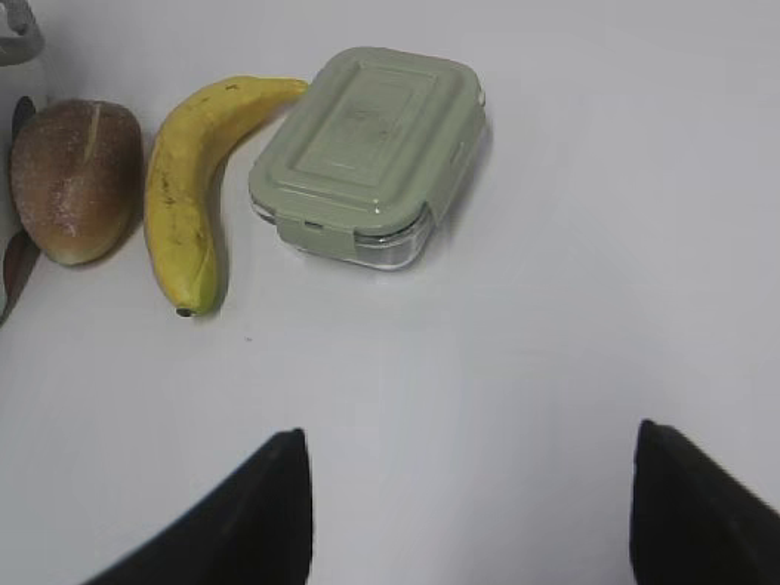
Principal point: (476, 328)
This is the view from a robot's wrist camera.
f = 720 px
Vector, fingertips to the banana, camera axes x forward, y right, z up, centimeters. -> (34.5, -16.6, 16.0)
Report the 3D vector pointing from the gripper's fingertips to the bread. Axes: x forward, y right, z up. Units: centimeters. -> (29.5, -22.6, 12.6)
